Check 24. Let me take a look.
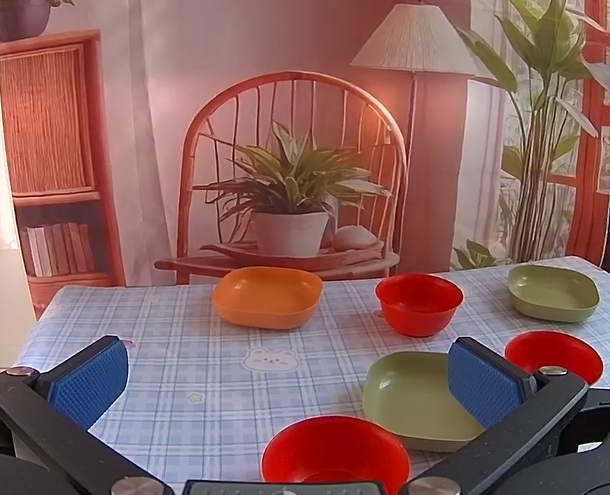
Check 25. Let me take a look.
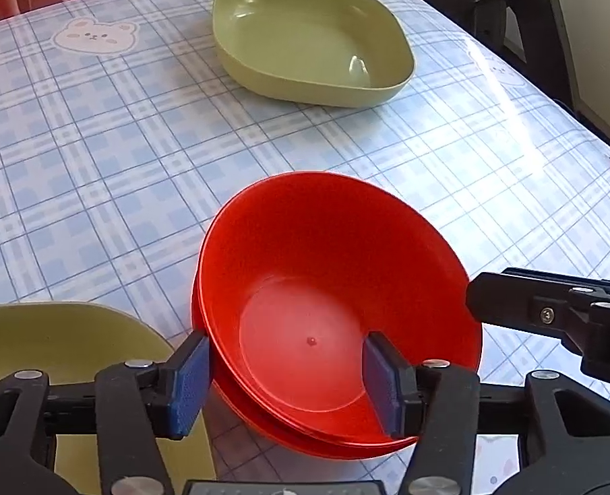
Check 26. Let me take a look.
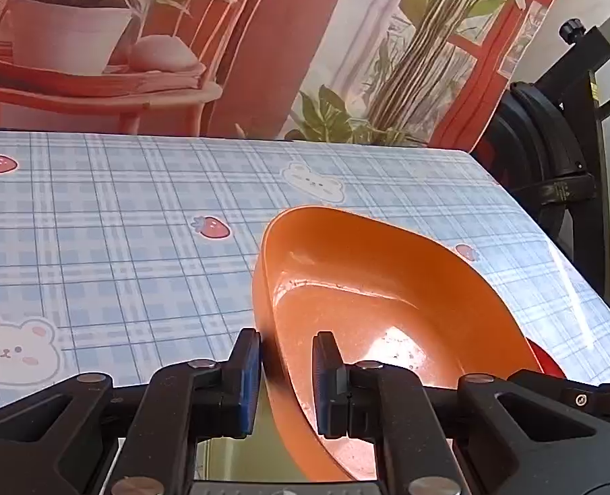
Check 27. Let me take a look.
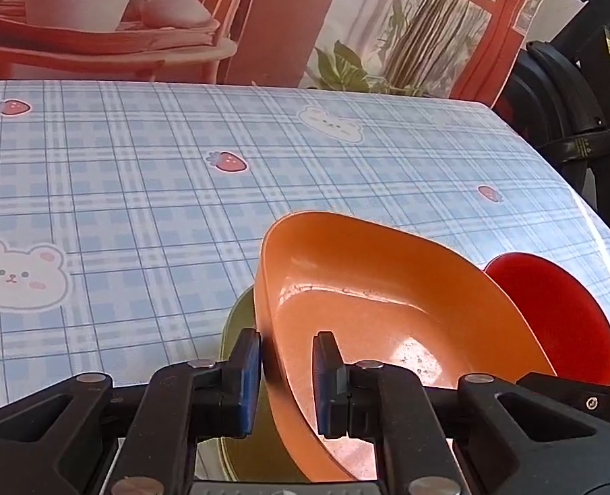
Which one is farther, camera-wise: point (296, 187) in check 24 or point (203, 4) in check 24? point (296, 187) in check 24
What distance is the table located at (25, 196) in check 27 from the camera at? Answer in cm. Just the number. 27.4
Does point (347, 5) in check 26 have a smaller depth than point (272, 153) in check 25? No.
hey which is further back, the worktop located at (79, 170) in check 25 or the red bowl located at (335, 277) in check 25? worktop
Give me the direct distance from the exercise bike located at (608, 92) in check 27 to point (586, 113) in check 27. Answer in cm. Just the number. 5.6
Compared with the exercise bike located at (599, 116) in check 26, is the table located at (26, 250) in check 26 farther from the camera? No.
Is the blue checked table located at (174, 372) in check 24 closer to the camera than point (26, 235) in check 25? No.
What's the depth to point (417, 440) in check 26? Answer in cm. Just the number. 7.4
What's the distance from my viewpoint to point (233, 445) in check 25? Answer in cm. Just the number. 18.5
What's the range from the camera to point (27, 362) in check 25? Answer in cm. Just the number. 18.0
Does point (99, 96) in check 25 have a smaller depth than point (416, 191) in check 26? Yes.
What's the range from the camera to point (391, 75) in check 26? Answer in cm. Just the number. 69.1
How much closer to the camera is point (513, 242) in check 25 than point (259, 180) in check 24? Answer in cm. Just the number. 54.3
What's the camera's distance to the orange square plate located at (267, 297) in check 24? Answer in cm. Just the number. 69.4
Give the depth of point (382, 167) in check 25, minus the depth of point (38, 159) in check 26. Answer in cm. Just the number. -5.2
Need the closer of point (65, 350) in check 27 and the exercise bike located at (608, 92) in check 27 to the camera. point (65, 350) in check 27
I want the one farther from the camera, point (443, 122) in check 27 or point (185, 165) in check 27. point (443, 122) in check 27
